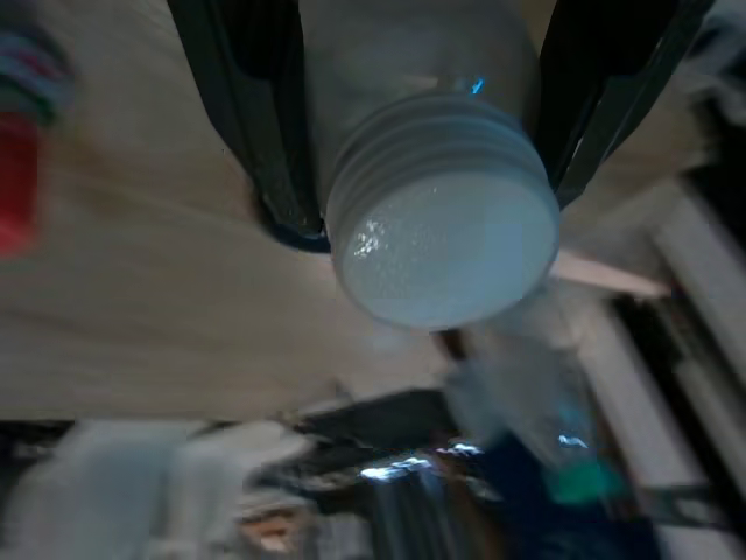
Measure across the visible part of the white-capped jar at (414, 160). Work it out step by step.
Actual size: about 3.4 cm
Endpoints: (317, 170), (533, 148)
Size in the image = sqrt((533 - 317)^2 + (170 - 148)^2) = 217 px
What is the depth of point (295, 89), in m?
0.066
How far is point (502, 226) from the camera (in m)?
0.066
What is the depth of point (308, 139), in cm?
7.3
